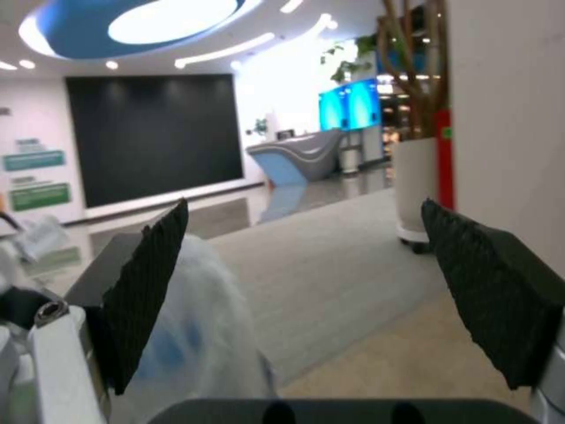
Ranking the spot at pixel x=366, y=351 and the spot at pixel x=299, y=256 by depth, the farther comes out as the spot at pixel x=299, y=256.
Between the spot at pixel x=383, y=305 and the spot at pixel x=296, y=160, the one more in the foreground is the spot at pixel x=383, y=305.
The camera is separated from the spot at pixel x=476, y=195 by four feet.
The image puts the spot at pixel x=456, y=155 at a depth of four feet.
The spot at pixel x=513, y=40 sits three feet from the camera.
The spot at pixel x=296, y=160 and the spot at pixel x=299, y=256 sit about seventeen feet from each other.
